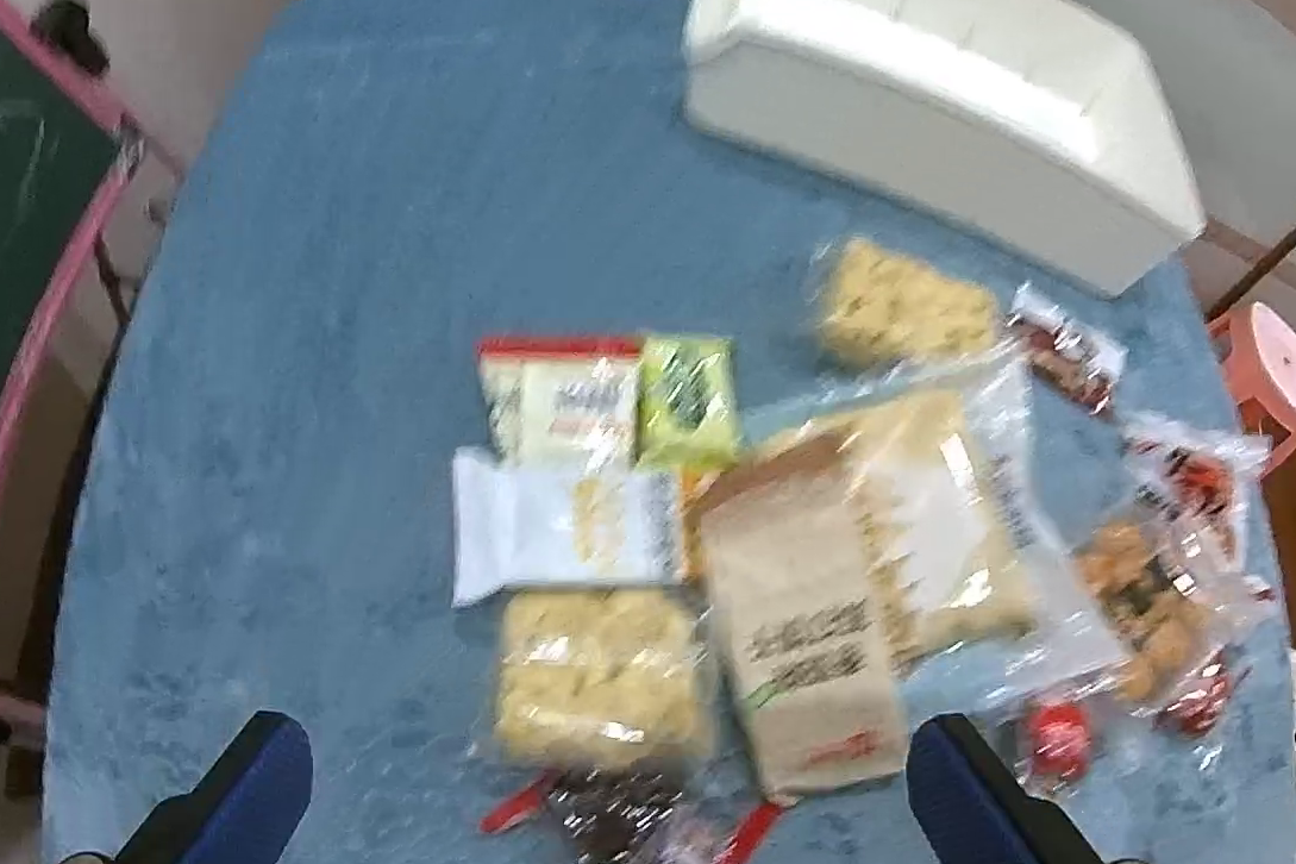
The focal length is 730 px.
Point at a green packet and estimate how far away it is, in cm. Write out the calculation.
Pixel: (688, 404)
Edge pixels: (640, 401), (734, 402)
Size in pixels = sqrt((734 - 640)^2 + (402 - 401)^2) = 94 px
Real size ≈ 4.4 cm
Depth = focal length * real size / size in pixels = 730 * 4.4 / 94 = 34.2 cm
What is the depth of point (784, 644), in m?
0.286
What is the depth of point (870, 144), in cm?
37.2
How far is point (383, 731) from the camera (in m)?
0.292
